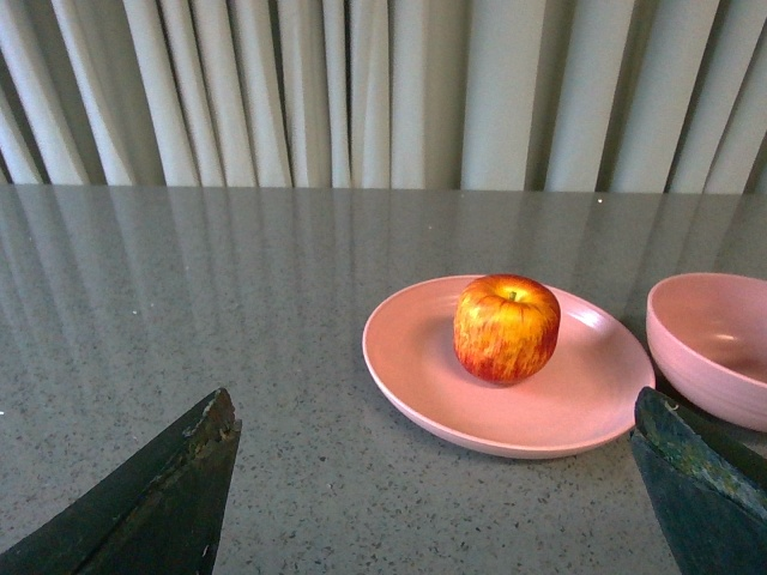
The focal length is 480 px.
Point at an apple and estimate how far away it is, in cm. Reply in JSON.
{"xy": [507, 318], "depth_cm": 29.0}
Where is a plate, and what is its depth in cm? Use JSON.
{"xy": [571, 407], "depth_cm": 30.6}
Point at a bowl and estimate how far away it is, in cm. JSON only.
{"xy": [707, 318], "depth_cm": 36.1}
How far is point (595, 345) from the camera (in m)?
0.35
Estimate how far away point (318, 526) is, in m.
0.24
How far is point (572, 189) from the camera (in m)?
0.73
